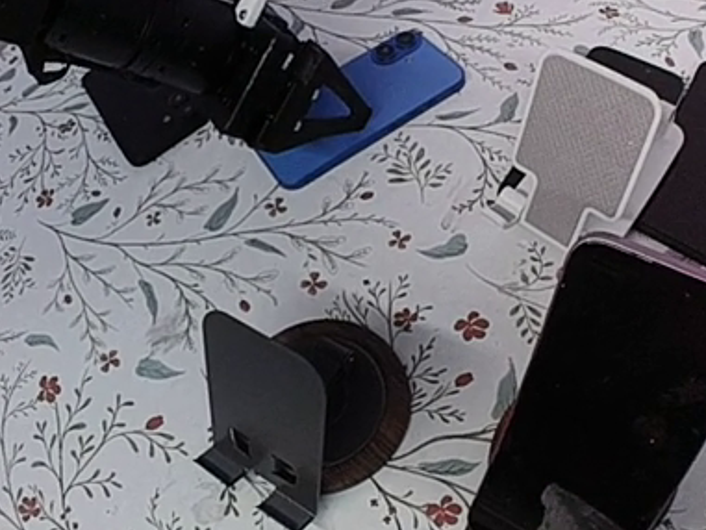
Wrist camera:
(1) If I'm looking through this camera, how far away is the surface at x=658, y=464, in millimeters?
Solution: around 202 millimeters
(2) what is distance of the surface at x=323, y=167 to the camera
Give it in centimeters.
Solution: around 39.3 centimeters
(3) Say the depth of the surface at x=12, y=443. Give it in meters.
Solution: around 0.341 meters
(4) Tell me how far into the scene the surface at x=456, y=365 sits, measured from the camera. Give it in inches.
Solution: around 12.5 inches
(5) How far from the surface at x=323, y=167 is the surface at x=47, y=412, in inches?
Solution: around 9.1 inches
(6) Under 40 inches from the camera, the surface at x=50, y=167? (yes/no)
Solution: yes
